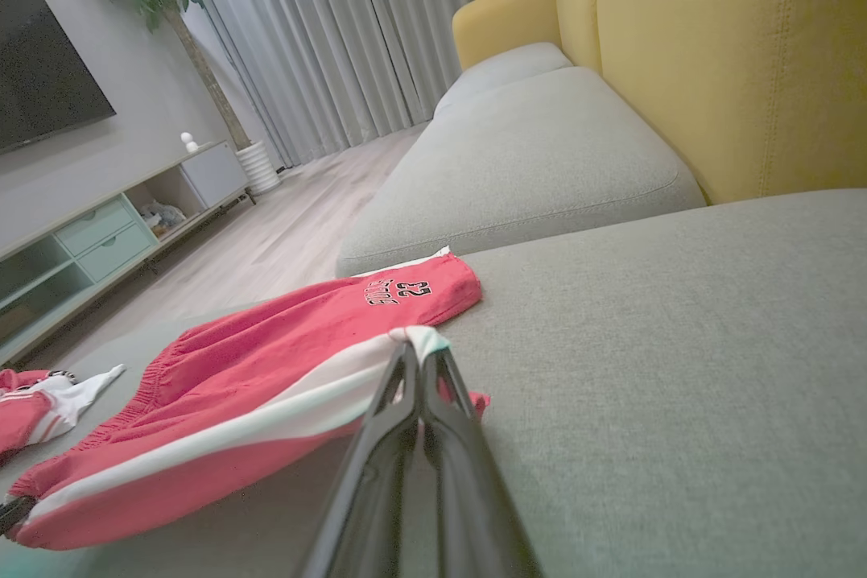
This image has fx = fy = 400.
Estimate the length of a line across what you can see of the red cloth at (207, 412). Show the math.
Real span ≈ 33.5 cm
Opposite edges: (38, 498), (476, 278)
Span in pixels = √((476 − 38)² + (498 − 278)²) = 490 px
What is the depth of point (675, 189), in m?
0.502
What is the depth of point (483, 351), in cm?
28.2
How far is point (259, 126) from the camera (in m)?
3.653
